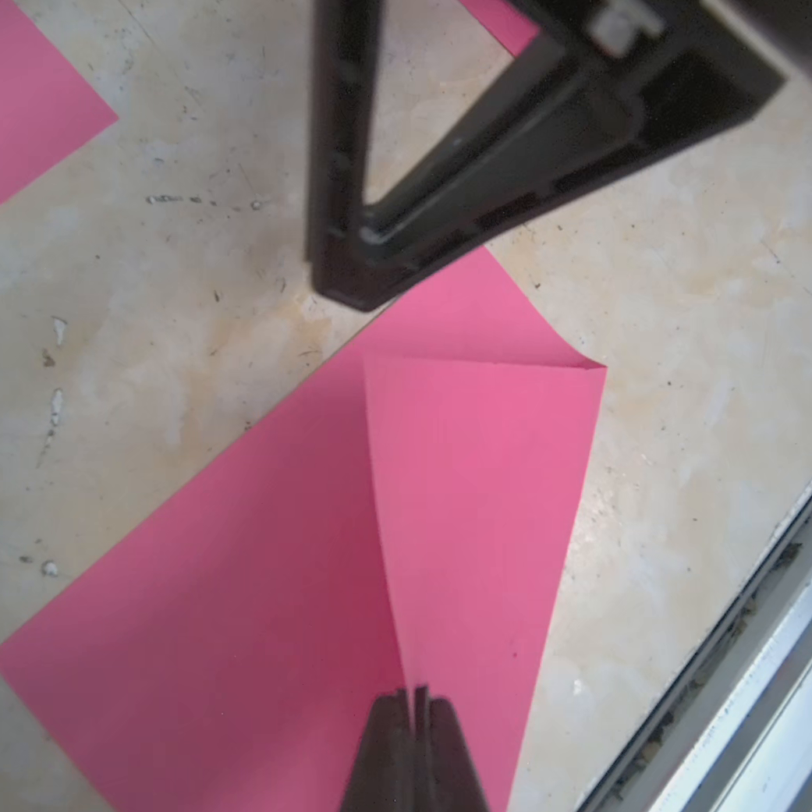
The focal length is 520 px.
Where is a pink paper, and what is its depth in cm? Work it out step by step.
Position in the image: (208, 661)
Opposite edges: (232, 444), (514, 769)
Size in the image = √((514 - 232)² + (769 - 444)²) = 430 px
True size ≈ 12.5 cm
Distance = focal length · true size / size in the image = 520 · 12.5 / 430 = 15.1 cm
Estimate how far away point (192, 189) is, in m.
0.165
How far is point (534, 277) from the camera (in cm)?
18.5
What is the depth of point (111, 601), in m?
0.143
